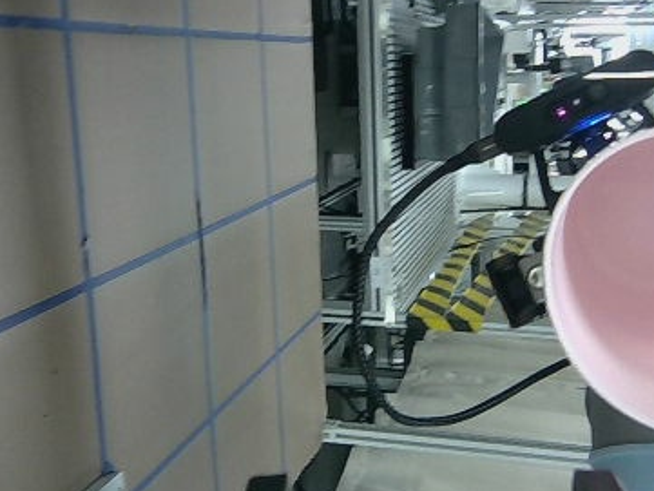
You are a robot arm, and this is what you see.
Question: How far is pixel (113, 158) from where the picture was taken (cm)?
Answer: Estimated at 72.1 centimeters.

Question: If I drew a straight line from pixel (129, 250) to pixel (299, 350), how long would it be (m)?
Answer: Around 0.415 meters.

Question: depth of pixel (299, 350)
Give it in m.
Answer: 1.124 meters or so.

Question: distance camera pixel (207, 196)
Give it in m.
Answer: Estimated at 0.875 meters.

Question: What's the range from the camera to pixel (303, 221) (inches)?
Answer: Maybe 43.5 inches.

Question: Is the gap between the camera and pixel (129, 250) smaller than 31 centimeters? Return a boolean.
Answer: False

